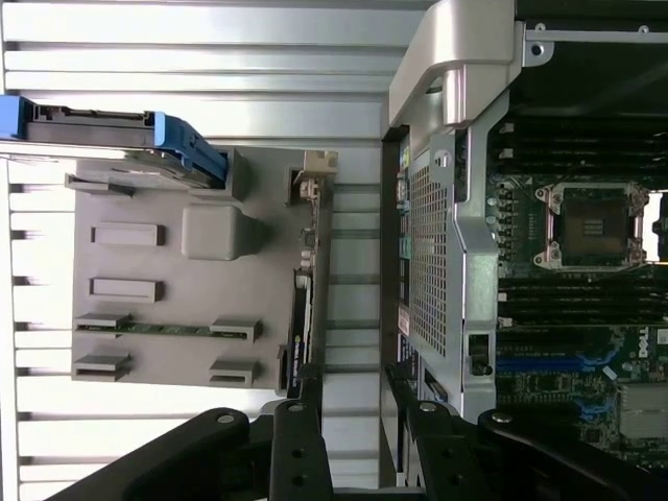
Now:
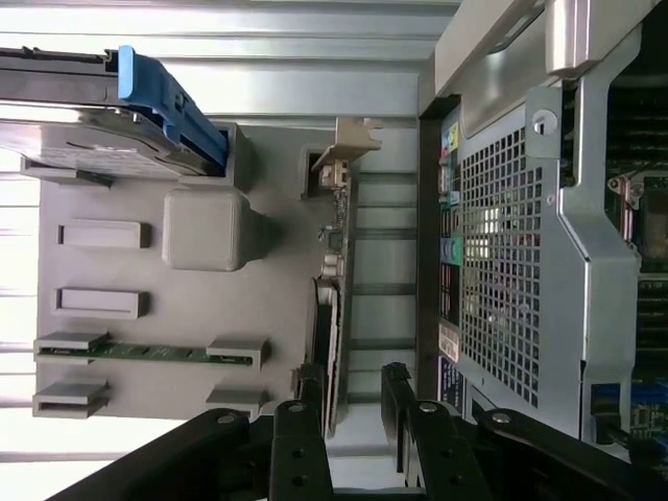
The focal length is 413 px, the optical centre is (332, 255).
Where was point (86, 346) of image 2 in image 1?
[113, 323]
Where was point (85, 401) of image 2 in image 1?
[113, 368]
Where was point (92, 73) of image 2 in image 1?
[136, 127]
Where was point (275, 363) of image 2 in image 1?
[265, 339]
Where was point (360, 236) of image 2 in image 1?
[336, 236]
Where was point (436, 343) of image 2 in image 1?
[396, 323]
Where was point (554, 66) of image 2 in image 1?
[448, 121]
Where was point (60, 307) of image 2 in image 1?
[92, 293]
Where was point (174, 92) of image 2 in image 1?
[189, 135]
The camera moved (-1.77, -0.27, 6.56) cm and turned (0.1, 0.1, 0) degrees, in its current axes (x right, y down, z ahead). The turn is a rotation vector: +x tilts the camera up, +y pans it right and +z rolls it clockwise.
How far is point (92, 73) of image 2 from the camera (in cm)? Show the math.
Match in image 1: (136, 127)
Lens distortion: small
Without the rotation = (136, 127) rotated by (-0.1, -0.1, 0) degrees = (135, 128)
Parallax in y = 128 - 73 = 55 px
Pixels from centre = 128 - 255 = -127 px
Depth = (focal length · move down - pixels from centre · move ahead) / parallax = (413 · (-0.27) - (-127) · 6.56) / 55 = (-111.51 - (-833.12)) / 55 = 721.61 / 55 = 13.1 cm
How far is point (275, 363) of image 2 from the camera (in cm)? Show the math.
Match in image 1: (265, 339)
Lens distortion: small
Without the rotation = (265, 339) rotated by (-0.1, -0.1, 0) degrees = (264, 340)
Parallax in y = 340 - 363 = -23 px
Pixels from centre = 340 - 255 = 85 px
Depth = (focal length · move down - pixels from centre · move ahead) / parallax = (413 · (-0.27) - 85 · 6.56) / (-23) = (-111.51 - 557.6) / (-23) = -669.11 / (-23) = 29.1 cm
